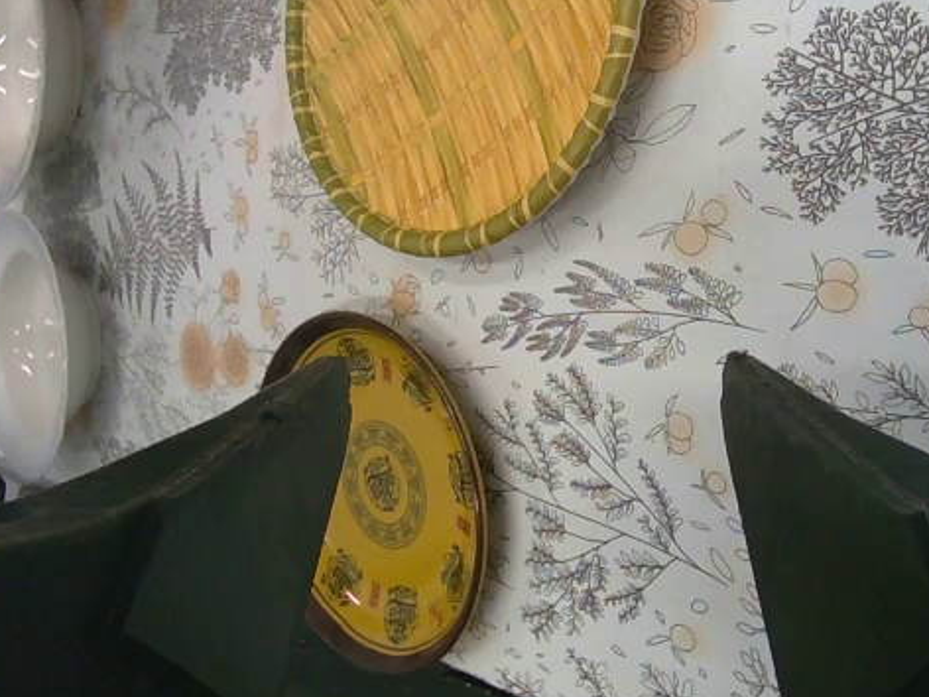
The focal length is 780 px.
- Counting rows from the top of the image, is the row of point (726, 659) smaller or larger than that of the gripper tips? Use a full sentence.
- The row number is larger for point (726, 659).
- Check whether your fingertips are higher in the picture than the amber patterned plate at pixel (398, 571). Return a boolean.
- True.
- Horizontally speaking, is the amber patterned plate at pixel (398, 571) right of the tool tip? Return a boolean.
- False
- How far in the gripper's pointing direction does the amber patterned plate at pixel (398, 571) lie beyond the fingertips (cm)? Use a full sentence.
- The fingertips would draw even with the amber patterned plate at pixel (398, 571) after a forward move of 3.2 centimeters.
